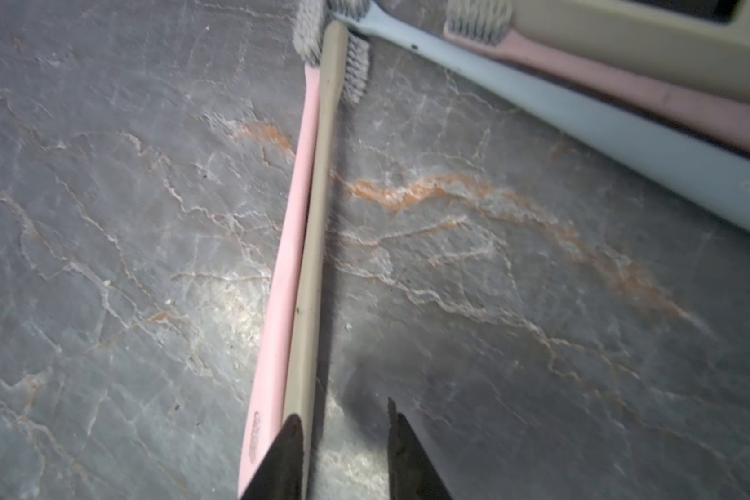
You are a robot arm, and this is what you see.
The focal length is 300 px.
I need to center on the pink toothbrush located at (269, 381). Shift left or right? left
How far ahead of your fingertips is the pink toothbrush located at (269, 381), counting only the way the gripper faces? 0.022 metres
